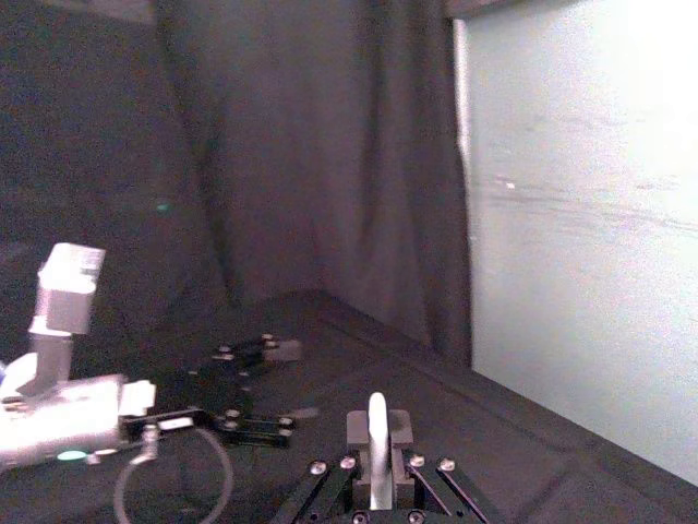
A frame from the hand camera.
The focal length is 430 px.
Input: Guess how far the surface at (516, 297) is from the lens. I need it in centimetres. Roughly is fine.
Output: 83 cm.
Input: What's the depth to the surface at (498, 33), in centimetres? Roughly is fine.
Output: 72 cm.
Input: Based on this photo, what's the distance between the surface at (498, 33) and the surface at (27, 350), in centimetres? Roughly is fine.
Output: 94 cm.
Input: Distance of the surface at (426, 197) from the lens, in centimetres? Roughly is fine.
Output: 85 cm.
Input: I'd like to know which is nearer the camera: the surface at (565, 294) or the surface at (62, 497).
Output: The surface at (62, 497).
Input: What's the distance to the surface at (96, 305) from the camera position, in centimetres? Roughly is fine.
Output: 71 cm.
